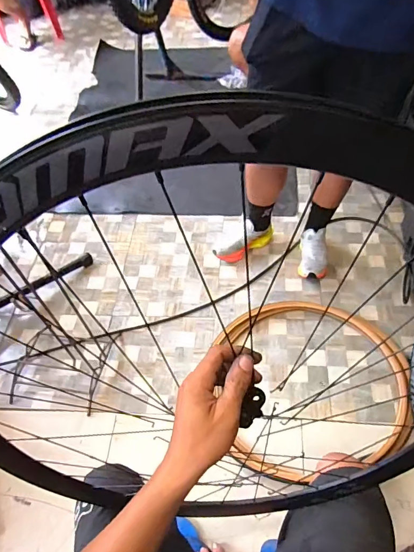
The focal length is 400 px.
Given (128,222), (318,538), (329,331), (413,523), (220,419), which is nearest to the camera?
(220,419)

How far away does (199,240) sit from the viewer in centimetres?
173.8

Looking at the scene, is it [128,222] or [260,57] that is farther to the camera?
[128,222]

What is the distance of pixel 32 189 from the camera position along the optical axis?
27.6 cm

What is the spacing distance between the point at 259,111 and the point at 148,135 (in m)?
0.066

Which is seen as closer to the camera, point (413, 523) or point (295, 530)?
point (295, 530)

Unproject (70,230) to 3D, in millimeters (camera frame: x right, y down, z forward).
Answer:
(-605, -178, 1869)

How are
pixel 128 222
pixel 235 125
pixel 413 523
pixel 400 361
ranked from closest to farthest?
pixel 235 125, pixel 413 523, pixel 400 361, pixel 128 222

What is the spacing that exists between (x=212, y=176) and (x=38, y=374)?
109.8cm

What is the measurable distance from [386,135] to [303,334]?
117.3 centimetres

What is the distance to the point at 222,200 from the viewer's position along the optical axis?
1.880 m

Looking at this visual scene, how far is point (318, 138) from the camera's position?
266 millimetres

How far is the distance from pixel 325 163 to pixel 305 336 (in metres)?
1.163

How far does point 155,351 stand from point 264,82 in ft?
2.875

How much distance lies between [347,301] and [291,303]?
0.854 feet

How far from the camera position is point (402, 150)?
0.888ft

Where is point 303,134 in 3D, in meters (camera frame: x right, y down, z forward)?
(0.060, -0.082, 0.263)

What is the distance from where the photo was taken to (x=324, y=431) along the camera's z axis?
1138 mm

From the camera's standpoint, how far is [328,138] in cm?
26.7

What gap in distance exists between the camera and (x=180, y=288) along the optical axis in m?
1.590

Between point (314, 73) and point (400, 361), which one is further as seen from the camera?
point (400, 361)

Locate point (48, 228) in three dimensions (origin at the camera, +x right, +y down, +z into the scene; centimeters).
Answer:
(-68.6, -18.3, 183.7)

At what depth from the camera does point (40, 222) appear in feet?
6.062
